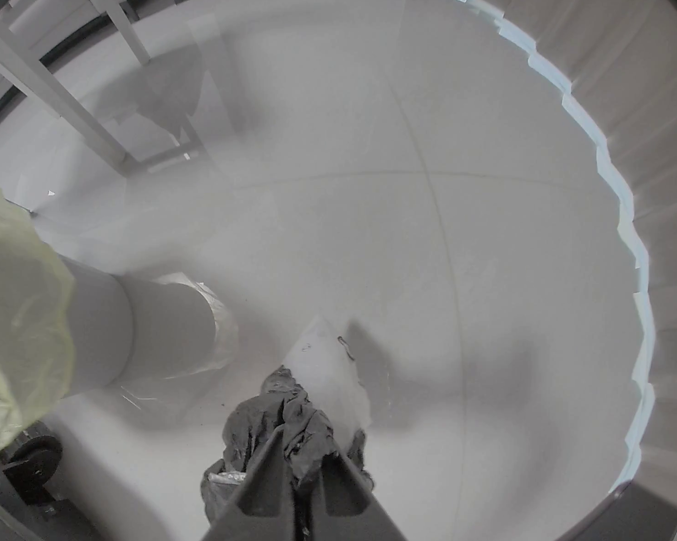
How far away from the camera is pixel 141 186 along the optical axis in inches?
11.48

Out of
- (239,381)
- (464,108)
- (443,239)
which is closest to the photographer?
(239,381)

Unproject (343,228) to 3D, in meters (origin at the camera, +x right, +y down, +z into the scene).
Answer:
(0.007, -0.052, 0.296)

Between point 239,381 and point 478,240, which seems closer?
point 239,381

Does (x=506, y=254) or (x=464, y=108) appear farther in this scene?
(x=464, y=108)

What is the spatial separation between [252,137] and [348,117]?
0.149m

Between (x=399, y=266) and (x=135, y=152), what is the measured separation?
47.3 cm

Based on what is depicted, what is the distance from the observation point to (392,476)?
0.772ft

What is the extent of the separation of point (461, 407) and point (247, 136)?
48.2cm

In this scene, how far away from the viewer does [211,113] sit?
33.3 centimetres

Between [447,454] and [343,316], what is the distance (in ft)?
0.770

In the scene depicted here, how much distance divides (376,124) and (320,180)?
0.140 m

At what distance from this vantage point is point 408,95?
373 mm

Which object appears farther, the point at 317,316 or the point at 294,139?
the point at 294,139

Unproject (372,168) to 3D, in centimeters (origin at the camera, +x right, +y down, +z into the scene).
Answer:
(4.9, -14.0, 32.2)

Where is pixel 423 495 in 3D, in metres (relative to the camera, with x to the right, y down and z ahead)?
(0.130, 0.294, 0.231)

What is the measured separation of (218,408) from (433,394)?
0.883 feet

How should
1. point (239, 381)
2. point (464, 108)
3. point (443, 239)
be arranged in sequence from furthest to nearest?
point (464, 108) → point (443, 239) → point (239, 381)

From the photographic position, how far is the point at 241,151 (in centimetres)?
31.5

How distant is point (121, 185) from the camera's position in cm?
29.0

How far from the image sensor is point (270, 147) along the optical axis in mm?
319

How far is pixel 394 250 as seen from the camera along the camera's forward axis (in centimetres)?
29.6

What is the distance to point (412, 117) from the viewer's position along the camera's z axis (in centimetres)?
35.8
